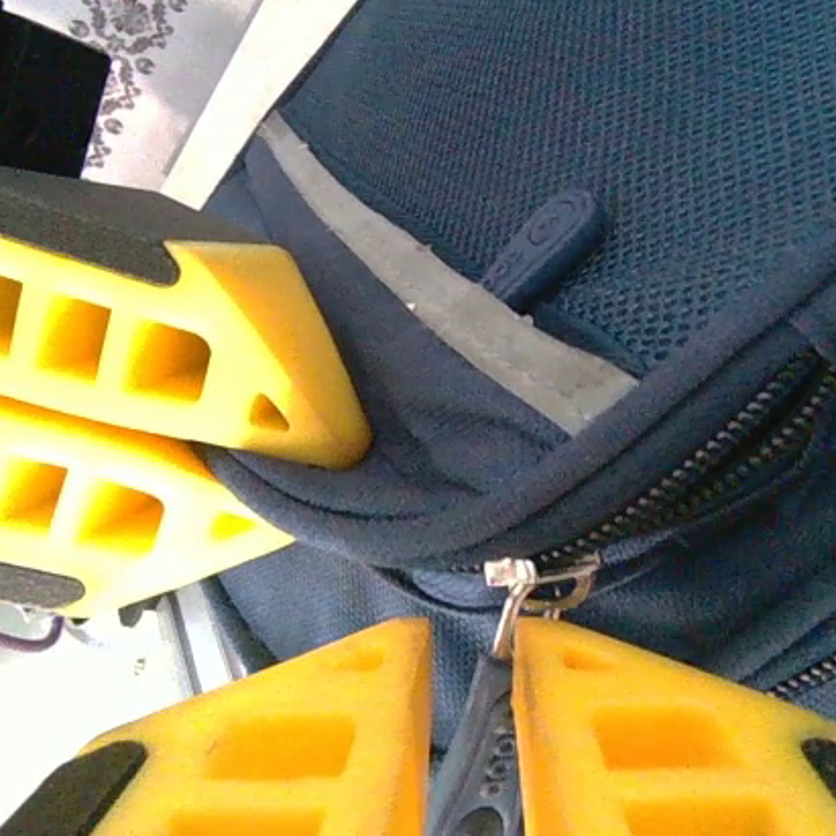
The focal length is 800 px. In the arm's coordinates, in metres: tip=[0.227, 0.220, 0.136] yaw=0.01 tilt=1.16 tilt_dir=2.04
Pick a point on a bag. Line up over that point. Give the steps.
Bag: at (688, 190)
Going straight down, the gripper lands at: (495, 662)
Error right in the picture: about 0.032 m
Error up in the picture: about 0.057 m
Picture right, in the arm's axes = (cos(yaw), sin(yaw)) = (cos(0.01), sin(0.01)) = (1.000, 0.010)
Picture up, in the arm's axes = (-sin(yaw), cos(yaw)) = (-0.010, 1.000)
Move = error right * picture right + error up * picture up = 0.032 * (1.000, 0.010) + 0.057 * (-0.010, 1.000) = (0.031, 0.057) m
Goal = tip + move = (0.227, 0.220) + (0.031, 0.057) = (0.258, 0.277) m
Length of the move = sqrt(0.031^2 + 0.057^2) = 0.065 m
Already lined up (within 0.02 m)? 0.065 >= 0.02, so no
